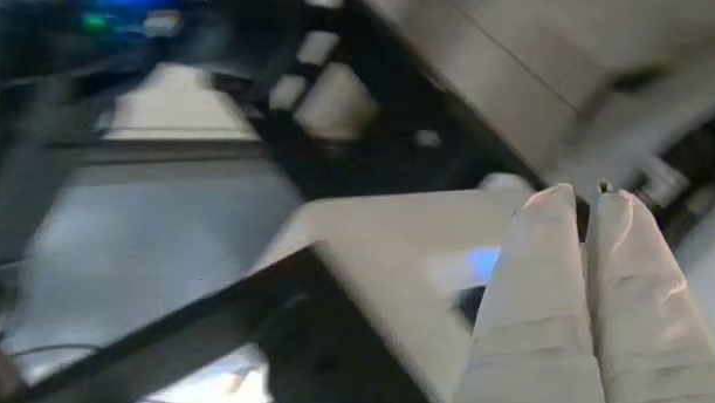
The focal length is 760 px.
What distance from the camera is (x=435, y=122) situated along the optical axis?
54.3 centimetres

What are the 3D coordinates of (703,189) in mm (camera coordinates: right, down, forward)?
(447, -18, 907)

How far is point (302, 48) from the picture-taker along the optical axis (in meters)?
0.622

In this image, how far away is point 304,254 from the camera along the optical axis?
341mm

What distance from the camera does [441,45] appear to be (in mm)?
1373

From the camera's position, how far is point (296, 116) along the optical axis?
643 mm

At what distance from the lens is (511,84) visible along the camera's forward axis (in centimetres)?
127.9

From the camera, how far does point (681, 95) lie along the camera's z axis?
0.900 m

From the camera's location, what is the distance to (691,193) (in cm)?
92.0

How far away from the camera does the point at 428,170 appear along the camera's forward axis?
0.554m
